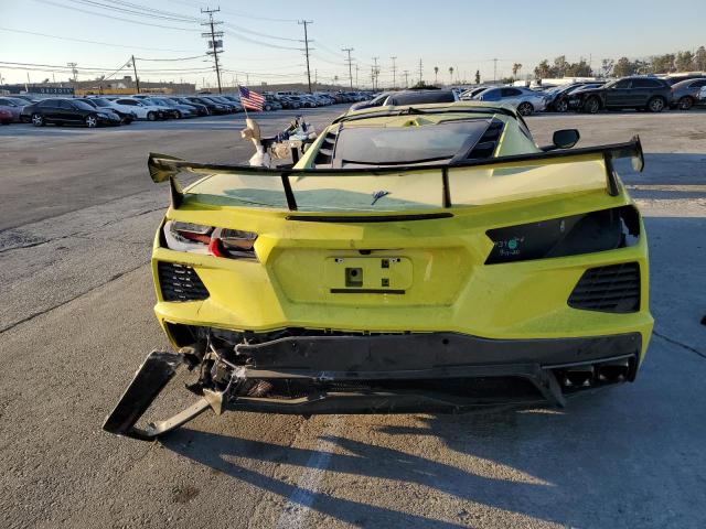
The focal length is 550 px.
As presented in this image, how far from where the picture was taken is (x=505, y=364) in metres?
2.15

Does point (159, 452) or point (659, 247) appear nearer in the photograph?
point (159, 452)

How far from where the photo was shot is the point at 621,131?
56.5 feet

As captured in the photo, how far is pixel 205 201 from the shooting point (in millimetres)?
2576

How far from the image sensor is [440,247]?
6.97 ft

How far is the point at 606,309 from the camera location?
2.23 metres

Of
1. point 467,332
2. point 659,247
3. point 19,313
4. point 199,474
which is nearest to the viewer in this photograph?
point 467,332

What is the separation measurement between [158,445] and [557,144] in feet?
11.6

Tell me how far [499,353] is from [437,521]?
714 millimetres

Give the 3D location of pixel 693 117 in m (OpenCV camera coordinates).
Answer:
(13.51, -5.84, 21.75)

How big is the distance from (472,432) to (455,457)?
0.23 m

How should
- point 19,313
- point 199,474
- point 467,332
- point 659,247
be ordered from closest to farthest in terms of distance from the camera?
point 467,332 → point 199,474 → point 19,313 → point 659,247

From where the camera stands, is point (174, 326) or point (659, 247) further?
point (659, 247)

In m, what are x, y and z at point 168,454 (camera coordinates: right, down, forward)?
(-0.90, 0.93, 2.67)

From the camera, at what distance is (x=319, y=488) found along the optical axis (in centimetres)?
239

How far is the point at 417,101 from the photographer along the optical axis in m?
12.3

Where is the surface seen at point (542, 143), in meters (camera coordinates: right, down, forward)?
(5.22, -3.33, 15.11)

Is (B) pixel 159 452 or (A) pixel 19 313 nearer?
(B) pixel 159 452

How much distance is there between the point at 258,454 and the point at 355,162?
1953 mm

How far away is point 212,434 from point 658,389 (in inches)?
94.2

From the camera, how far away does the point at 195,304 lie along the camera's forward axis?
248 cm

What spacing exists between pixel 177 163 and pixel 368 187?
0.91 meters

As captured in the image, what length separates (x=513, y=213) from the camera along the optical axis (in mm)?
2170
